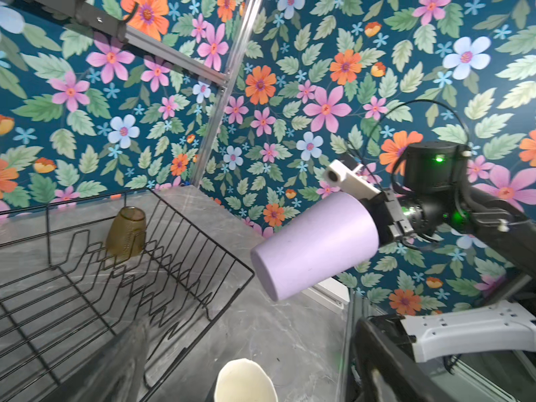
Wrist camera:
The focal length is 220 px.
Question: Which way, leftward or rightward in the camera's view, must the white mug be slid to knock into the lilac tumbler?
Answer: rightward

Question: Should a hand pushing the lilac tumbler toward the gripper rest on its right side, camera's view?
Answer: yes

